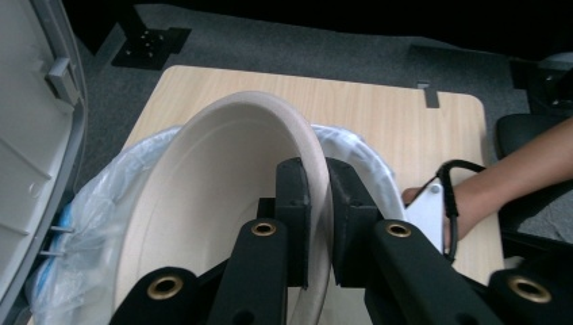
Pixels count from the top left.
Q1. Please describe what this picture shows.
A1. A black gripper holds a pale round dish by its rim above a container lined with a translucent plastic bag, with a light wooden surface behind it and a person's arm at the right.

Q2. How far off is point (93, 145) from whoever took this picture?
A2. 51.3 inches

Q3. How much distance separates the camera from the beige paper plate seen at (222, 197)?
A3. 7.5 inches

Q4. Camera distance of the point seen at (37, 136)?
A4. 6.1 inches

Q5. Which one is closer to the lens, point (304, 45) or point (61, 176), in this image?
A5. Point (61, 176)

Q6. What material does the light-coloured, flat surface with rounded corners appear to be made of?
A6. Wood or a wood-effect laminate.

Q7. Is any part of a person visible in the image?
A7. Yes, an arm.

